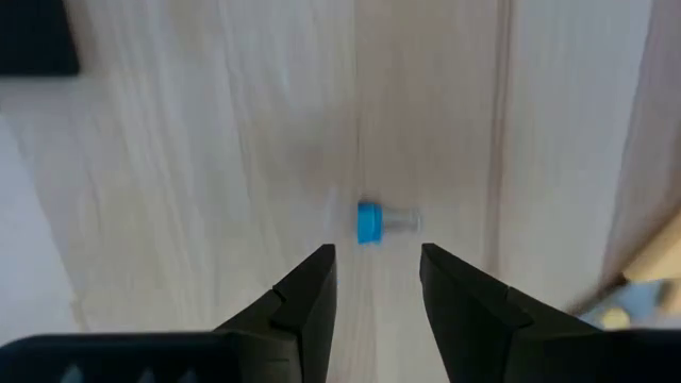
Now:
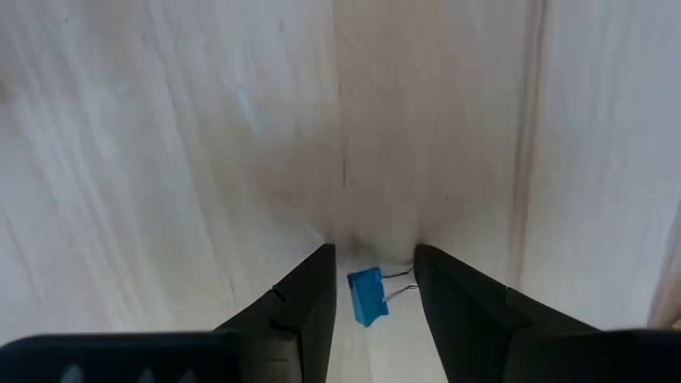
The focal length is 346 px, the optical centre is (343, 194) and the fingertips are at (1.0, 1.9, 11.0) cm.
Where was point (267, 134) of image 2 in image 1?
[302, 116]
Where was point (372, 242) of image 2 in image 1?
[379, 197]
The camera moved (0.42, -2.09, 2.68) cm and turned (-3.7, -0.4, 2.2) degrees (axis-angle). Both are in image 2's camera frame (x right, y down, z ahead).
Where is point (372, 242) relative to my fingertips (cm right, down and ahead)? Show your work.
In image 1: (379, 197)
Lens distortion: small
With the camera's turn undone = (379, 197) rotated by (3.7, 0.4, -2.2) degrees = (381, 173)
Shift in y = 173 - 242 = -69 px
Pixels from centre = 173 - 194 = -21 px
Depth = (focal length * move down - pixels from centre * move ahead) / shift = (346 * (-2.09) - (-21) * 2.68) / (-69) = (-723.14 - (-56.28)) / (-69) = -666.86 / (-69) = 9.7 cm
Right of the camera = (x - centre x) * depth / focal length = (372 - 343) * 9.7 / 346 = 0.8 cm
Down from the camera = (y - centre y) * depth / focal length = (242 - 194) * 9.7 / 346 = 1.3 cm
From the fingertips = (right, down, depth) - fingertips = (0.8, 1.3, 9.7) - (1.0, 1.9, 11.0) = (-0.2, -0.6, -1.3) cm
Is that point where the fingertips would close? yes
